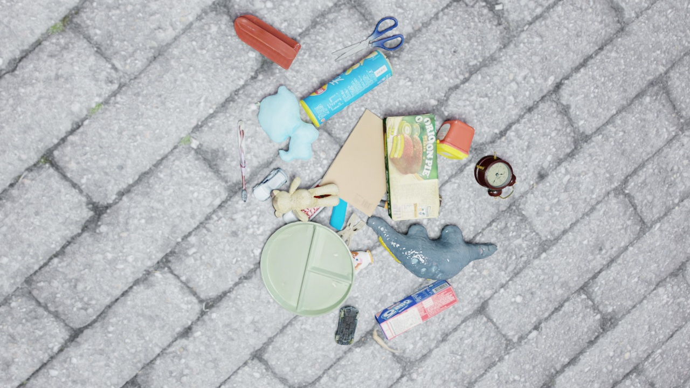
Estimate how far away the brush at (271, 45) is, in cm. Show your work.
Edge pixels: (234, 20), (294, 57)
True size parallel to the image plane ≈ 15.1 cm
Size in the image = √((294 - 234)² + (57 - 20)²) = 70 px
Focal length ≈ 490 px
Depth = focal length · true size / size in the image = 490 · 15.1 / 70 = 105.7 cm
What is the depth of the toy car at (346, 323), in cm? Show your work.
Edge pixels: (350, 305), (342, 345)
True size parallel to the image plane ≈ 10.0 cm
Size in the image = √((350 - 342)² + (345 - 305)²) = 41 px
Depth = focal length · true size / size in the image = 490 · 10.0 / 41 = 119.5 cm
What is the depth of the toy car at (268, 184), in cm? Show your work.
Edge pixels: (255, 198), (285, 171)
True size parallel to the image plane ≈ 9.1 cm
Size in the image = √((285 - 255)² + (198 - 171)²) = 40 px
Depth = focal length · true size / size in the image = 490 · 9.1 / 40 = 111.5 cm
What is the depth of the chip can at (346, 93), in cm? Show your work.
Edge pixels: (307, 114), (388, 60)
True size parallel to the image plane ≈ 21.8 cm
Size in the image = √((388 - 307)² + (114 - 60)²) = 97 px
Depth = focal length · true size / size in the image = 490 · 21.8 / 97 = 110.1 cm
